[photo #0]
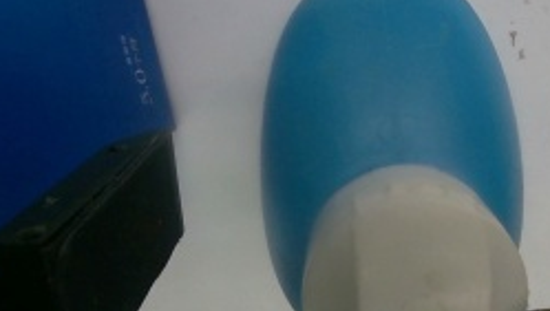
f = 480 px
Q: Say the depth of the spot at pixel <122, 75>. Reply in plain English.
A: The distance between the lens and the spot at pixel <122, 75> is 0.23 m.
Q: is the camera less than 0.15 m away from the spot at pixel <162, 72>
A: No.
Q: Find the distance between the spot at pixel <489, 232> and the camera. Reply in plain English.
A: The spot at pixel <489, 232> appears at a camera distance of 0.07 m.
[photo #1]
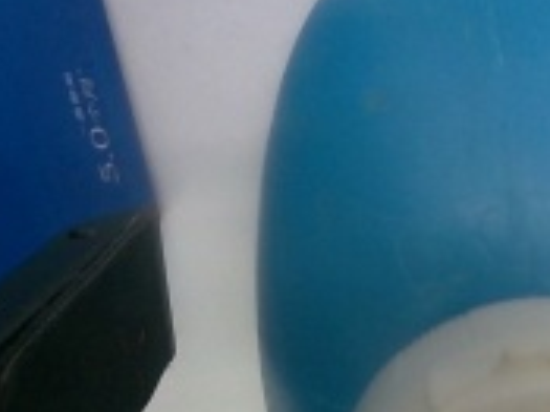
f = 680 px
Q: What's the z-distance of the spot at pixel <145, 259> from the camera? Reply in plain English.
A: The distance from the camera to the spot at pixel <145, 259> is 0.10 m.
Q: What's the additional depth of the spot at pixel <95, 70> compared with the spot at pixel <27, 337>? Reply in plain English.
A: The depth of the spot at pixel <95, 70> exceeds that of the spot at pixel <27, 337> by 0.16 m.
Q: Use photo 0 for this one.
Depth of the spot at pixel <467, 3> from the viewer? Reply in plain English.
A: From where the picture was taken, the spot at pixel <467, 3> is about 0.24 m away.
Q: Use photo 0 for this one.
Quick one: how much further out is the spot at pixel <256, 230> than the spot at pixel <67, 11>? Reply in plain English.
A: The distance from the camera to the spot at pixel <256, 230> exceeds that to the spot at pixel <67, 11> by 0.10 m.
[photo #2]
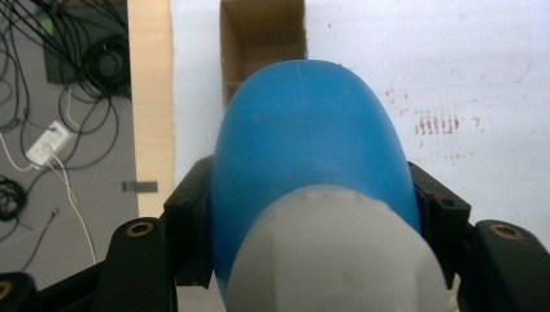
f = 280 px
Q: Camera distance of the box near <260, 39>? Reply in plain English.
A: The box near <260, 39> sits 0.46 m from the camera.
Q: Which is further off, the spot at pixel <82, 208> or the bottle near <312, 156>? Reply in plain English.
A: Depth comparison of the spot at pixel <82, 208> and the bottle near <312, 156>: the farther is the spot at pixel <82, 208>.
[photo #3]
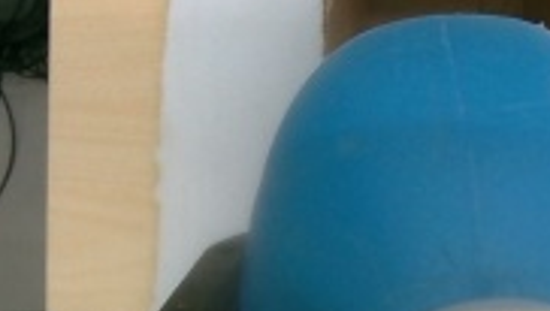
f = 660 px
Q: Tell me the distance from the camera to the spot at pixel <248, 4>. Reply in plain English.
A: The spot at pixel <248, 4> appears at a camera distance of 0.45 m.
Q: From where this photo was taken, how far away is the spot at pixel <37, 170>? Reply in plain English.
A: The z-distance from the camera to the spot at pixel <37, 170> is 1.26 m.
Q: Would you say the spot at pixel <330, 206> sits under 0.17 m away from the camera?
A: Yes.
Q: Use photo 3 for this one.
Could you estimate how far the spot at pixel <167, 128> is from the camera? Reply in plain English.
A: Along the camera's viewing axis, the spot at pixel <167, 128> is 0.45 m out.
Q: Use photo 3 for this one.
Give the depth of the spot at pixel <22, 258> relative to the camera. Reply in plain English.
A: The picture puts the spot at pixel <22, 258> at a depth of 1.25 m.
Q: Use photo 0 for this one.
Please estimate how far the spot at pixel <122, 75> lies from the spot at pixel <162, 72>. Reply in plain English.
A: The vector from the spot at pixel <122, 75> to the spot at pixel <162, 72> has a length of 0.04 m.
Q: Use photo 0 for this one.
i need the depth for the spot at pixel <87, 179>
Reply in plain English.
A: The picture puts the spot at pixel <87, 179> at a depth of 0.08 m.
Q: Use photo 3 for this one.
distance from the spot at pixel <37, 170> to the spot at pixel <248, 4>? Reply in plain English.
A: A string stretched from the spot at pixel <37, 170> to the spot at pixel <248, 4> would measure 0.91 m.
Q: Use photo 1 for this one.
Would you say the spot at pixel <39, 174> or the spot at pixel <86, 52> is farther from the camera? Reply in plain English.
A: Given the spot at pixel <39, 174> and the spot at pixel <86, 52>, the farther one from the lens is the spot at pixel <86, 52>.
